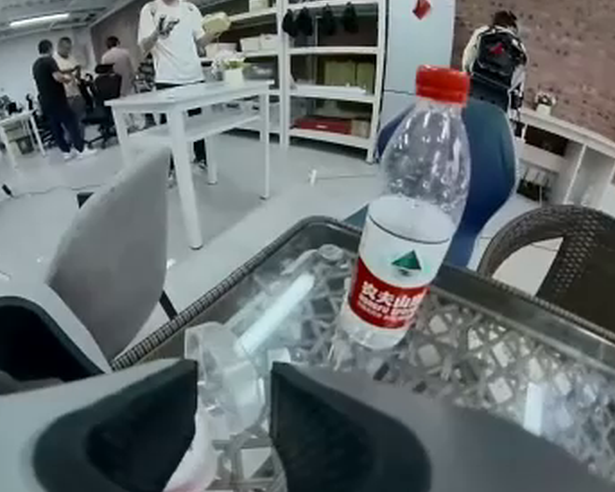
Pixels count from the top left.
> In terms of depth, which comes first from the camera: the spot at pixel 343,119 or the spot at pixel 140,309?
the spot at pixel 140,309
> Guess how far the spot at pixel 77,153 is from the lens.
2.60 metres
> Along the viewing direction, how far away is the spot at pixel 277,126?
3.04 metres
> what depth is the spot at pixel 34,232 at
1.38 metres
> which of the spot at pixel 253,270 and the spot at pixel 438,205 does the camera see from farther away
the spot at pixel 253,270
